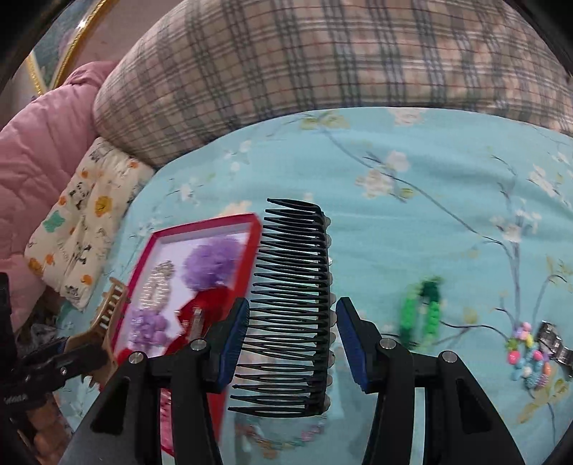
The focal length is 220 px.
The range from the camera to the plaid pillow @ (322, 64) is 0.263 m.
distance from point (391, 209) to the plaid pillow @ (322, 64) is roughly 0.258 m
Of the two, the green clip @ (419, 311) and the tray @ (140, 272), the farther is the tray.
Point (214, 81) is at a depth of 0.309 m.
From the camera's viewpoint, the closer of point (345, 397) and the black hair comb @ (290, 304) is the black hair comb @ (290, 304).
